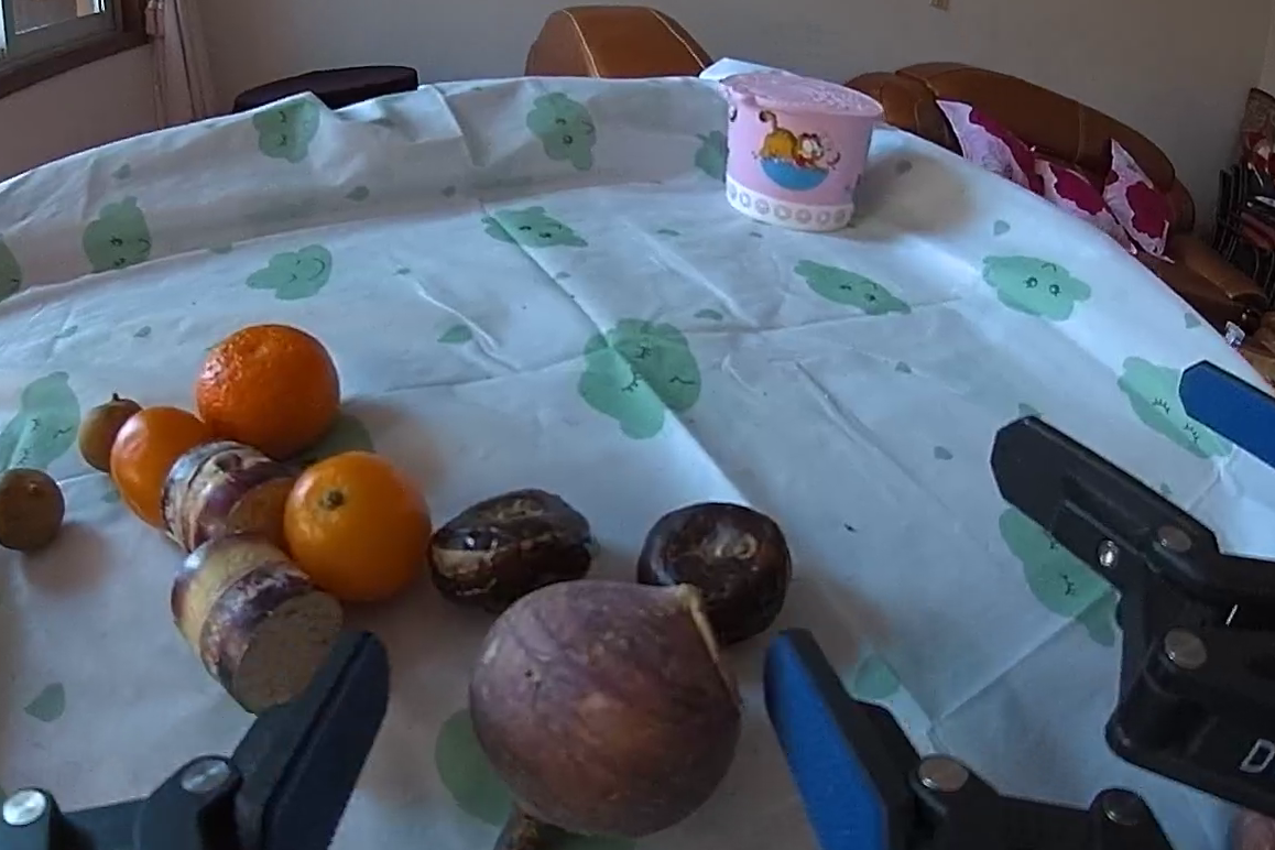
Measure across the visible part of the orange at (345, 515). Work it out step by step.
Real size: about 3.4 cm
Edges: (303, 473), (410, 580)
Size in the image = sqrt((410 - 303)^2 + (580 - 473)^2) = 151 px
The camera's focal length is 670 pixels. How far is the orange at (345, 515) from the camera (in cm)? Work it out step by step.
Distance = focal length * real size / size in the image = 670 * 3.4 / 151 = 15.1 cm
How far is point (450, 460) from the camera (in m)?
0.199
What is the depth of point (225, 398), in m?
0.178
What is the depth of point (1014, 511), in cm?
19.3
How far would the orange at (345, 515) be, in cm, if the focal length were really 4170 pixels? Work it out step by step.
Distance = focal length * real size / size in the image = 4170 * 3.4 / 151 = 93.9 cm
